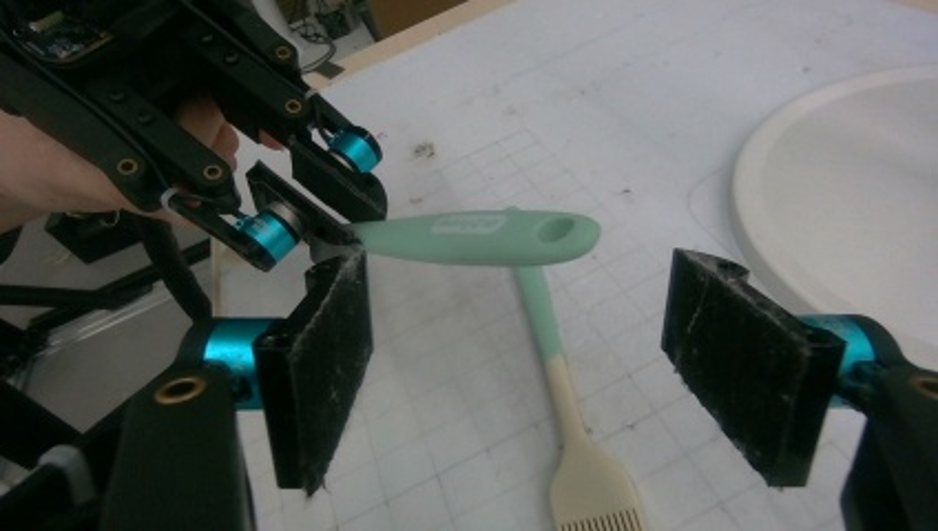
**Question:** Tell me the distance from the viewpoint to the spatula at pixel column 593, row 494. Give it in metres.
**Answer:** Around 0.180 m.

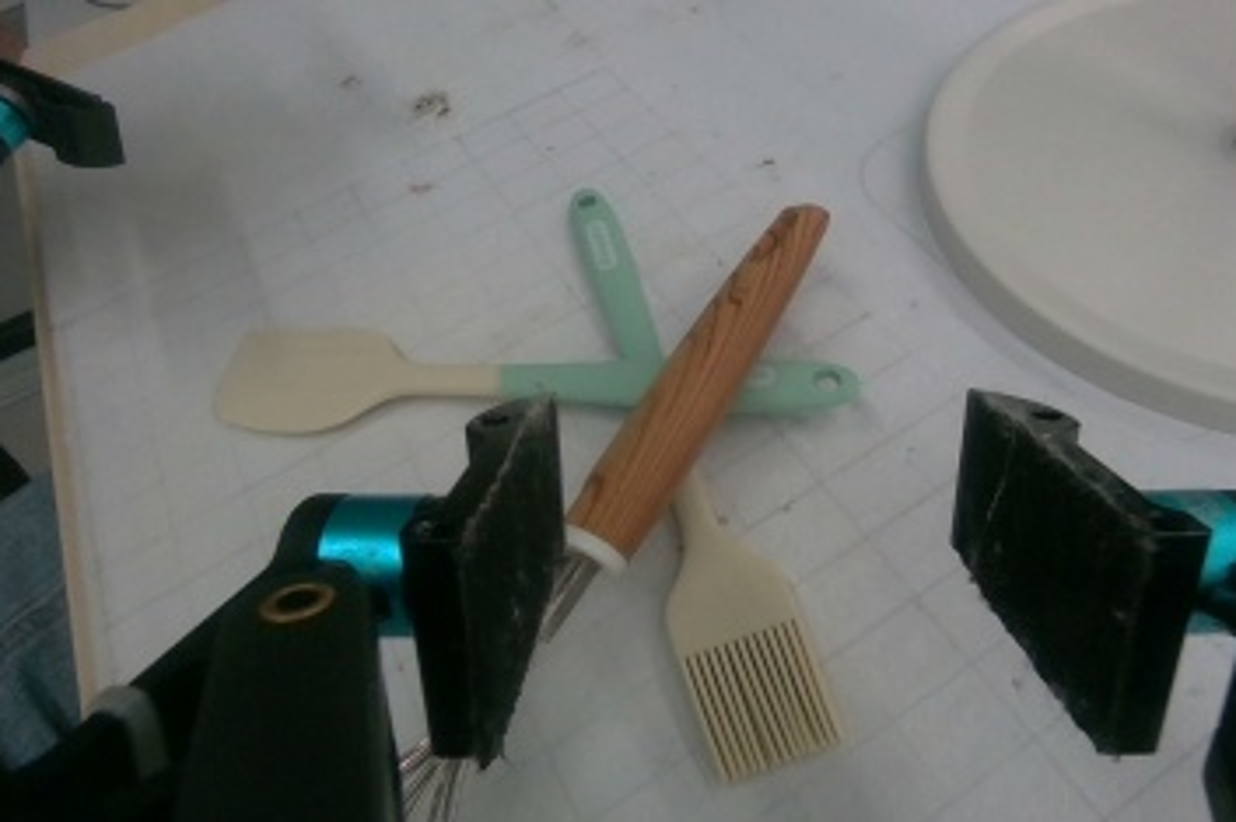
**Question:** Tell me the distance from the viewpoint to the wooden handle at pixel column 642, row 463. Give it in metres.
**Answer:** Around 0.178 m.

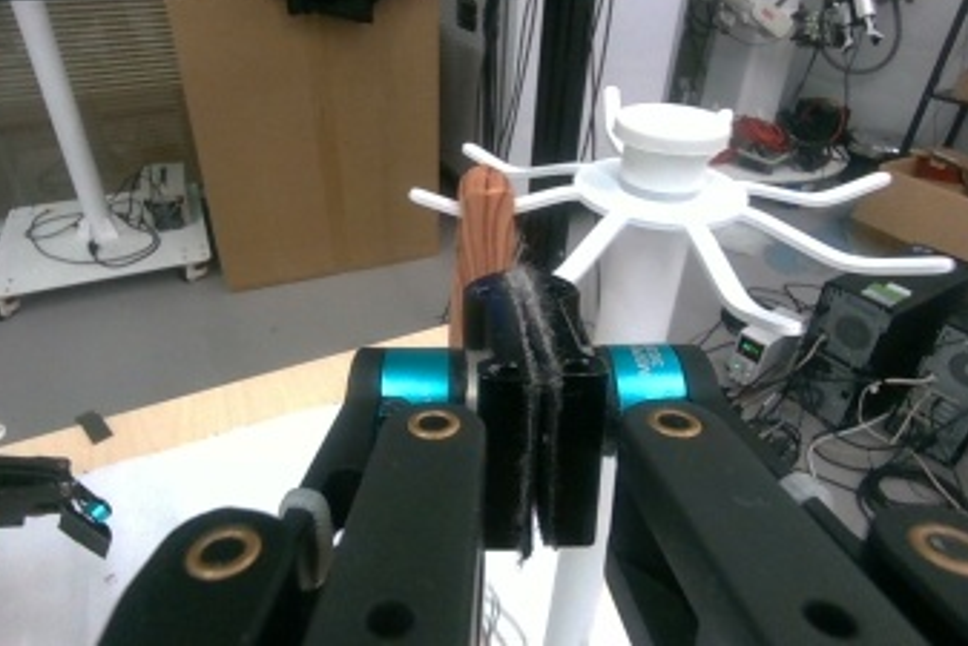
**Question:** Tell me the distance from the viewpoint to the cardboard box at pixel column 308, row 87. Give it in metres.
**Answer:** Around 1.749 m.

